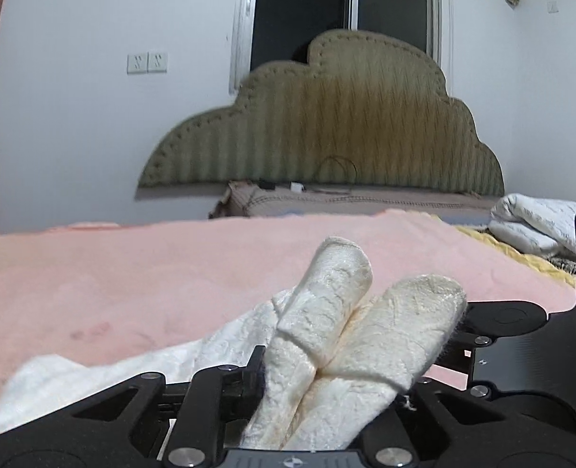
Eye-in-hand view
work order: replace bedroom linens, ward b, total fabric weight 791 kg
Is the pink bed at (106, 295) less than 0.2 metres out from the lens? Format: JSON
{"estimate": false}

How far does the camera sit from the spot at pixel (51, 164)? (in m) Format: JSON
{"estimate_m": 1.22}

More than 2 metres between the camera and the folded white quilt at (528, 229)? Format: JSON
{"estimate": false}

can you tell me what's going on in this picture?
a black gripper is holding some bunched-up white fabric over a bed in a room with pale walls.

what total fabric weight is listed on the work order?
the work order lists 791 kg.

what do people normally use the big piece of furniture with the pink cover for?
it's a bed, so it's for sleeping or resting on.

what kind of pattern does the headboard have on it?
it has vertical ribs or stripes running down it.

Where along the depth axis is the tan padded headboard at (343, 134), counting from the camera? (in m) Format: JSON
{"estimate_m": 1.53}

